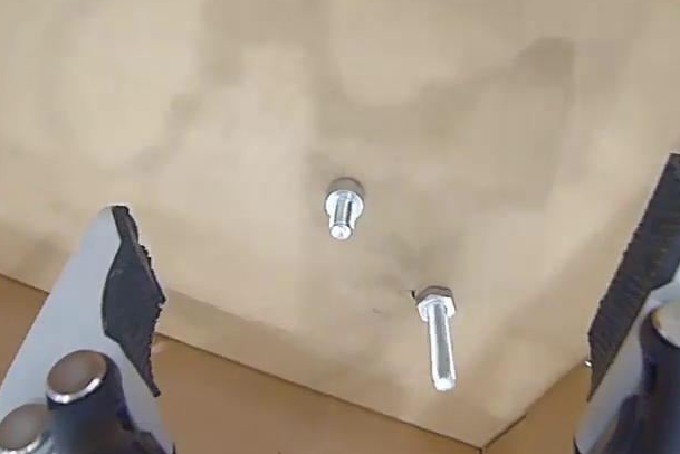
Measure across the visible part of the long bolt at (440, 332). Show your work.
Real size ≈ 3.7 cm
Edges: (431, 288), (453, 388)
Size in pixels = √((453 − 431)² + (388 − 288)²) = 102 px
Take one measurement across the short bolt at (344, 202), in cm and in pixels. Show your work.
Real size ≈ 2.1 cm
Edges: (344, 179), (344, 240)
Size in pixels = 240 − 179 = 61 px
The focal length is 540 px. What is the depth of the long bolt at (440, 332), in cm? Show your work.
Depth = focal length × real size / size in pixels = 540 × 3.7 / 102 = 19.6 cm
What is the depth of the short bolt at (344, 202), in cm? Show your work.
Depth = focal length × real size / size in pixels = 540 × 2.1 / 61 = 18.6 cm
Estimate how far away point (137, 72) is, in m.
0.16
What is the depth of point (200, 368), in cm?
21.2
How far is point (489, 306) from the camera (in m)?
0.21
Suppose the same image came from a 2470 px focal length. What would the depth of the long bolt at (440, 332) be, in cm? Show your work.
Depth = focal length × real size / size in pixels = 2470 × 3.7 / 102 = 89.6 cm
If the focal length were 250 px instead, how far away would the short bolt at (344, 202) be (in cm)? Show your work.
Depth = focal length × real size / size in pixels = 250 × 2.1 / 61 = 8.6 cm
